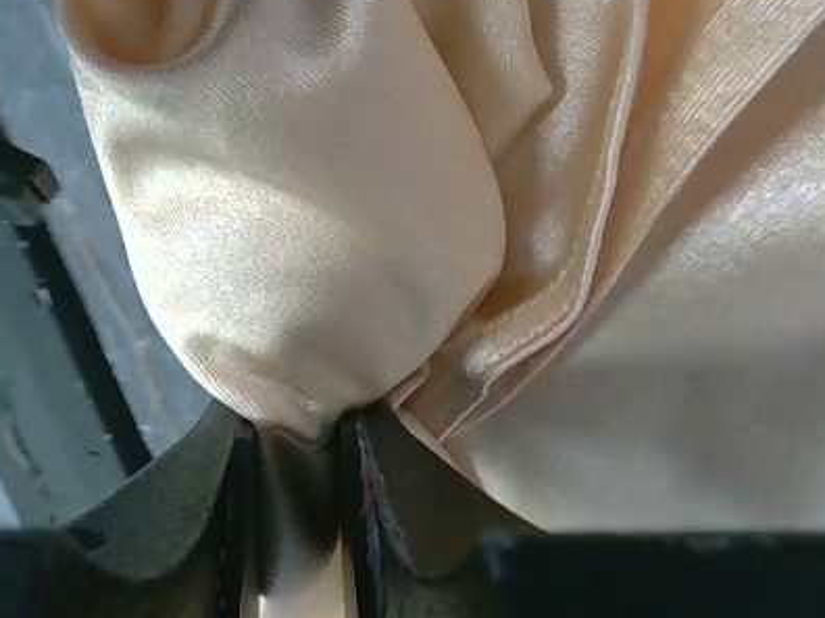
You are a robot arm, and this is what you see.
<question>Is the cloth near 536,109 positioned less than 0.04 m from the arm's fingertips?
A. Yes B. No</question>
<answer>B</answer>
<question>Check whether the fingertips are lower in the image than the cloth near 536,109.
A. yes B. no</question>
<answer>A</answer>
